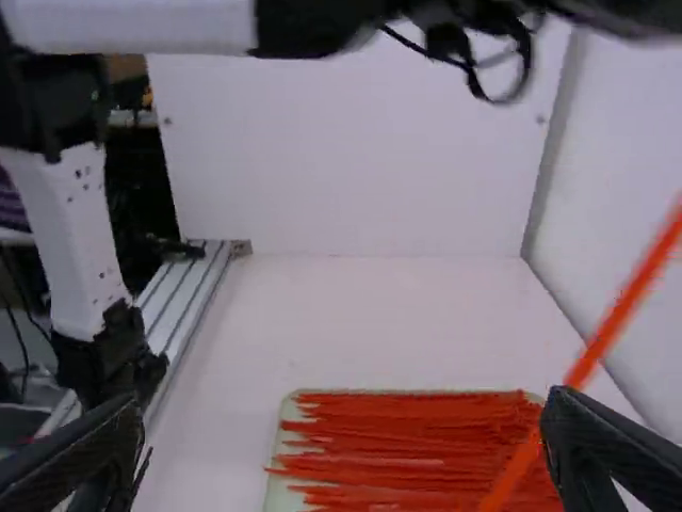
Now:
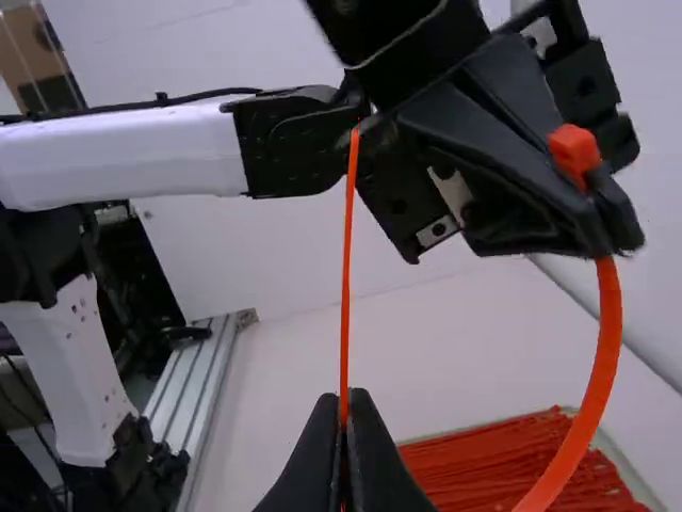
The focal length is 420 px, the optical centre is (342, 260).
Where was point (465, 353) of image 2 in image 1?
[446, 326]
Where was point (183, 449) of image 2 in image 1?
[164, 352]
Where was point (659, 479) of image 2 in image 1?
hidden
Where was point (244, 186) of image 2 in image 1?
moved
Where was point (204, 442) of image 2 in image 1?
[182, 352]
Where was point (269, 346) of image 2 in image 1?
[258, 279]
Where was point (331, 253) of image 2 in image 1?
[339, 204]
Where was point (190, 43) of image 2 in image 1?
out of view
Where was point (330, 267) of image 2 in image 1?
[335, 217]
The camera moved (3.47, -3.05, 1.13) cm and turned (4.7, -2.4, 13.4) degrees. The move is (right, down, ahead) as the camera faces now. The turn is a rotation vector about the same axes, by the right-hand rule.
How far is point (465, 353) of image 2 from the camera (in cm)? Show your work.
Same point in image 1: (446, 326)
Lens distortion: small
With the camera's turn undone = (446, 326) rotated by (-4.7, 2.4, -13.4) degrees = (483, 334)
Shift in y = 334 - 353 = -19 px
Pixels from centre = 334 - 260 = 74 px
Depth = (focal length × move down - pixels from centre × move ahead) / shift = (420 × (-3.05) - 74 × 1.13) / (-19) = (-1281 - 83.62) / (-19) = -1364.62 / (-19) = 71.8 cm
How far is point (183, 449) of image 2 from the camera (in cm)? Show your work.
Same point in image 1: (164, 352)
Lens distortion: small
With the camera's turn undone = (164, 352) rotated by (-4.7, 2.4, -13.4) degrees = (210, 424)
Shift in x = 210 - 183 = 27 px
Pixels from centre = 210 - 342 = -132 px
Depth = (focal length × move right - pixels from centre × move ahead) / shift = (420 × 3.47 - (-132) × 1.13) / 27 = (1457.4 - (-149.16)) / 27 = 1606.56 / 27 = 59.5 cm
